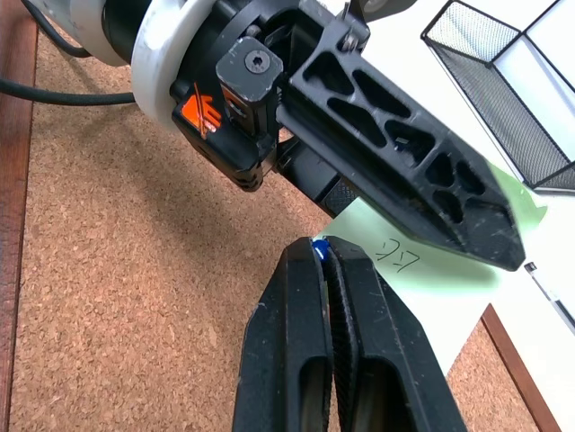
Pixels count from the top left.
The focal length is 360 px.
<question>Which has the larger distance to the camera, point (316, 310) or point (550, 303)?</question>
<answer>point (550, 303)</answer>
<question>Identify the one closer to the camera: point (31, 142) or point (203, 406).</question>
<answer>point (203, 406)</answer>
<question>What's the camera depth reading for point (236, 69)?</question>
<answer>0.088 m</answer>
